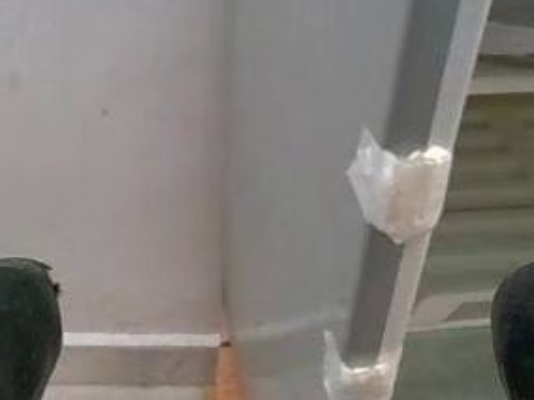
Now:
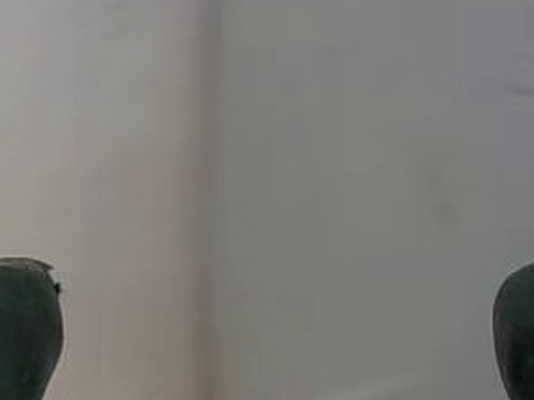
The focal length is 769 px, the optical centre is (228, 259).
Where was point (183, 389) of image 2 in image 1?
[209, 286]
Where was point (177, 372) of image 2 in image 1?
[204, 269]
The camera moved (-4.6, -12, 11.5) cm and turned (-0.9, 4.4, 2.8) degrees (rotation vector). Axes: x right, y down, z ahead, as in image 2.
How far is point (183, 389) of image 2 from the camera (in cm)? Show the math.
Same point in image 1: (209, 286)
Lens distortion: small
Corrected for the turn = (209, 286) rotated by (0.9, -4.4, -2.8) degrees = (151, 276)
Shift in y = 276 − 389 = -113 px
Pixels from centre = 276 − 259 = 17 px
Depth = (focal length × move down − pixels from centre × move ahead) ÷ shift = (769 × (-12) − 17 × 11.5) ÷ (-113) = (-9228 − 195.5) ÷ (-113) = -9423.5 ÷ (-113) = 83.4 cm
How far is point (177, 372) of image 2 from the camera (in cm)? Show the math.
Same point in image 1: (204, 269)
Lens distortion: small
Corrected for the turn = (204, 269) rotated by (0.9, -4.4, -2.8) degrees = (145, 260)
Shift in y = 260 − 372 = -112 px
Pixels from centre = 260 − 259 = 1 px
Depth = (focal length × move down − pixels from centre × move ahead) ÷ shift = (769 × (-12) − 1 × 11.5) ÷ (-112) = (-9228 − 11.5) ÷ (-112) = -9239.5 ÷ (-112) = 82.5 cm
